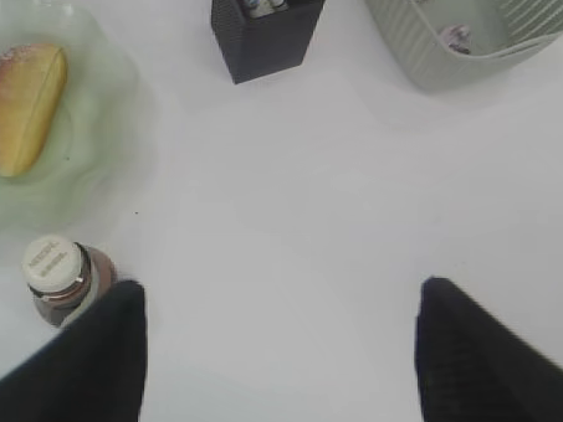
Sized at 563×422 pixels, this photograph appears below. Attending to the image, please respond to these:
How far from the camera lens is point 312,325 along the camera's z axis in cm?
52.2

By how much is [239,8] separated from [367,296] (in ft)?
0.871

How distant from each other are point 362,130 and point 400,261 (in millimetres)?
127

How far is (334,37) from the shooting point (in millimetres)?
603

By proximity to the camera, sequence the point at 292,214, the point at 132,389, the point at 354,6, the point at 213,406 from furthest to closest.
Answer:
the point at 354,6 → the point at 292,214 → the point at 213,406 → the point at 132,389

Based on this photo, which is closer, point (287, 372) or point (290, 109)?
point (287, 372)

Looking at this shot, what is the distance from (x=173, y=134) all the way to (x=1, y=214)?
15.7 centimetres

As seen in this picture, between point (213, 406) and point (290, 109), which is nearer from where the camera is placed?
point (213, 406)

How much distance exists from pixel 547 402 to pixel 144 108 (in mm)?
514

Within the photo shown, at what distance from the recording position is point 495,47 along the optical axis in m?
0.623

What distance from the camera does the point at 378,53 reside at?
605 millimetres

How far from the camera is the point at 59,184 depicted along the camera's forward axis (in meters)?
0.517

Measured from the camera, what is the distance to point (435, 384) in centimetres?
11.1

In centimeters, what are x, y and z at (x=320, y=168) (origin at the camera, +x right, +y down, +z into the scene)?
(3.6, -4.0, 56.3)

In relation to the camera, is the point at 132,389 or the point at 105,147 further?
the point at 105,147

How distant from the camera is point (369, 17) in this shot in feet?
2.018

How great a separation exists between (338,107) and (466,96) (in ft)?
0.433

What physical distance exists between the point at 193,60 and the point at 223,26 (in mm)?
54

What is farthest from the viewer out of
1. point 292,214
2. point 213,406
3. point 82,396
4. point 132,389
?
point 292,214

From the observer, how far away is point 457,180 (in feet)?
1.902

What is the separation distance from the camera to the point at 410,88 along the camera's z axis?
1.966 feet

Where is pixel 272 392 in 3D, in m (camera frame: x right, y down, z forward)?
(-0.007, 0.145, 0.504)

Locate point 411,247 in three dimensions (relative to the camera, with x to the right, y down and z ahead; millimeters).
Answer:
(117, 32, 555)
